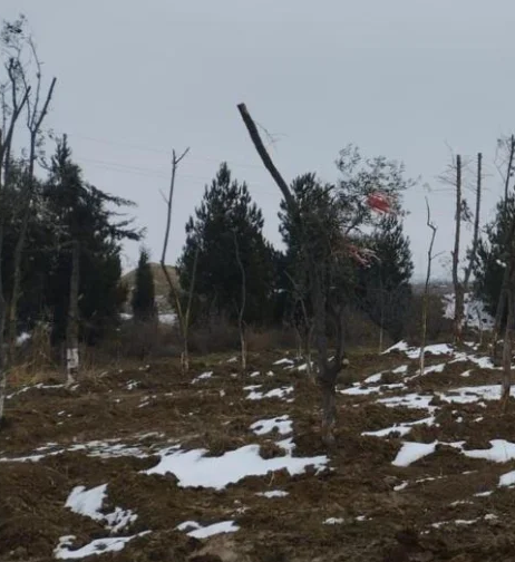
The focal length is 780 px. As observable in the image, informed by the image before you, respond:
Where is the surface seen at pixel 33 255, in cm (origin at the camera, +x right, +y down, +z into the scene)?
(-800, -90, 2777)

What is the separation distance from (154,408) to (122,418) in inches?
38.4

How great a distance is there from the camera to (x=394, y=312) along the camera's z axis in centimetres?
2970

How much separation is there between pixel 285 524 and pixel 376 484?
4.79 feet

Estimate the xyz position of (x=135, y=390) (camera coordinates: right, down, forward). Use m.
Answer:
(-2.67, 2.40, 17.05)

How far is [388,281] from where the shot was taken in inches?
1193

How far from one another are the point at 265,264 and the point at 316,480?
85.6ft

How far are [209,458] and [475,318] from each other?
96.6 ft

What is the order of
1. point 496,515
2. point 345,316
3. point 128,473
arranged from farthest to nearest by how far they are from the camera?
point 345,316 > point 128,473 > point 496,515

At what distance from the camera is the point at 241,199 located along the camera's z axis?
107 feet

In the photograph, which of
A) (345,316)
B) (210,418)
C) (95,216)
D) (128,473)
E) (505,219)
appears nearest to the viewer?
(128,473)

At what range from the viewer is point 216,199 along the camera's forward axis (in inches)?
1273

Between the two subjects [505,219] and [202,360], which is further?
[202,360]

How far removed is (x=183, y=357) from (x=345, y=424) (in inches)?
455

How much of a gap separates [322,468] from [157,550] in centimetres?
269

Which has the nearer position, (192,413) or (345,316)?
(345,316)

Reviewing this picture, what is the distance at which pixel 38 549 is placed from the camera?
5.41 m

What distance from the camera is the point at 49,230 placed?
25.9 meters

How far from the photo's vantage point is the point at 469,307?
110ft

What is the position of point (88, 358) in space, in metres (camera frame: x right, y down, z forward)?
(-5.63, 2.58, 25.95)

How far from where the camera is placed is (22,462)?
8.39m

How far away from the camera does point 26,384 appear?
18.6 meters

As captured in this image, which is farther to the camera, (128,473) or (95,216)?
(95,216)
